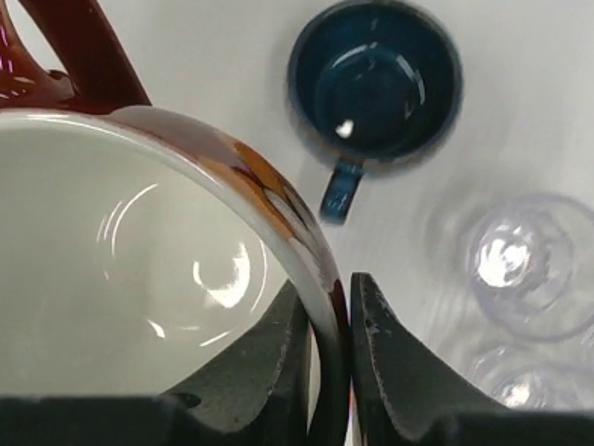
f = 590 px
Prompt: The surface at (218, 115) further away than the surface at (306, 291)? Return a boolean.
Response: True

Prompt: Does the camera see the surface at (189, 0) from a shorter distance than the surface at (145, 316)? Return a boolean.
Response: False

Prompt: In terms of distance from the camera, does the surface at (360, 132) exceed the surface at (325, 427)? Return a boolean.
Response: True

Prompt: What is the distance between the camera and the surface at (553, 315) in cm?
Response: 31.0

